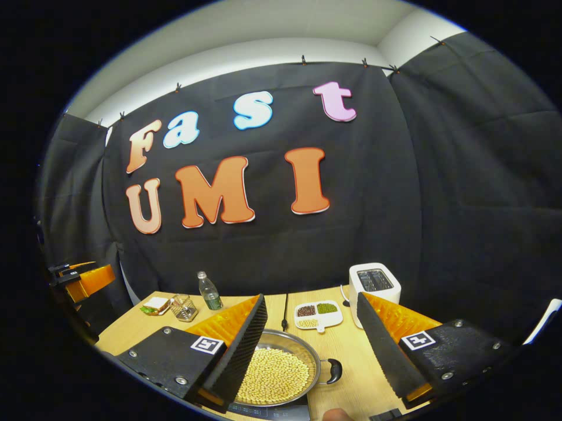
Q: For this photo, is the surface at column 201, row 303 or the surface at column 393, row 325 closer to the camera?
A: The surface at column 393, row 325
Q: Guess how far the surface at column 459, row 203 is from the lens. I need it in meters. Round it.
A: Approximately 0.54 meters
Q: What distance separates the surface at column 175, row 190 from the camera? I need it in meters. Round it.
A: Approximately 0.81 meters
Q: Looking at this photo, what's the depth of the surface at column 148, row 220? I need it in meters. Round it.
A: Approximately 0.82 meters
